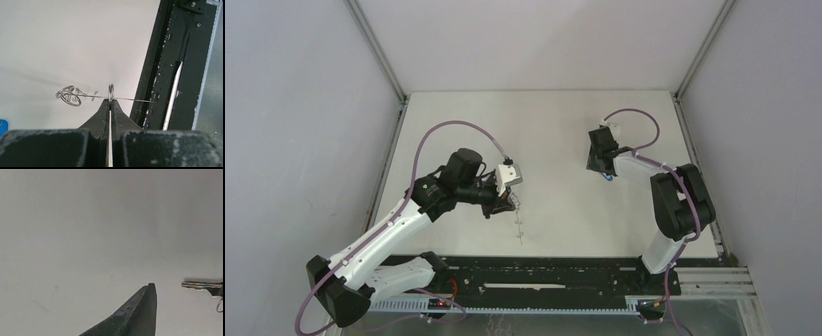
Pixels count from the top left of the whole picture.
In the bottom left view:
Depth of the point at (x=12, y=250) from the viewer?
7.6 in
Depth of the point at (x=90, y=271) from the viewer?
7.3 in
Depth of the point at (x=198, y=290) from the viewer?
6.8 in
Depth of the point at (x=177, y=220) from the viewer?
6.7 in
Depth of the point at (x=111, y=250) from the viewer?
7.1 in
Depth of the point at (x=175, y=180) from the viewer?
6.6 in
